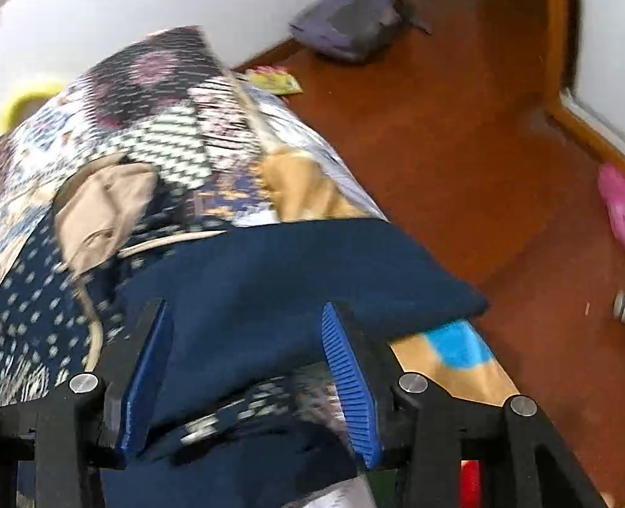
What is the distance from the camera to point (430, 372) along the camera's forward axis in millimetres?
228

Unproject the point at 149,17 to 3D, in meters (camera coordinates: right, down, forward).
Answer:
(-0.568, -0.864, 1.120)

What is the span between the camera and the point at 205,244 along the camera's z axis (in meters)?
0.28

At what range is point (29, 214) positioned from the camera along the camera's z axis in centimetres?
49.6

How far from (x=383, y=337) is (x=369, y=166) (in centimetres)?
88.4

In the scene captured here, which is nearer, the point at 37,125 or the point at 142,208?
the point at 142,208

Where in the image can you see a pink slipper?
(624, 208)

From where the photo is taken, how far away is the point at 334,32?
3.858 ft

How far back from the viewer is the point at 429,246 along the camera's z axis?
0.90m

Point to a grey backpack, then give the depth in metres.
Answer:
(349, 15), 1.170 metres

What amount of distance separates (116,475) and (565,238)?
38.14 inches

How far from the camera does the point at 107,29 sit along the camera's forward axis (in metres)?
1.07

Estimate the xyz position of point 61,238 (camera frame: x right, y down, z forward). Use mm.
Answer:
(-314, -14, 413)

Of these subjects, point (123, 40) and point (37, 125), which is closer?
point (37, 125)

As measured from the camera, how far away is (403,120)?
1.12 m

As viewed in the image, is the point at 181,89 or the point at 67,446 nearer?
the point at 67,446

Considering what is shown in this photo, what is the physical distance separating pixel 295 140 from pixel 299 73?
94.8cm

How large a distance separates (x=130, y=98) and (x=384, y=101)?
852 millimetres

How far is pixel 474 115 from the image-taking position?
105.4 cm
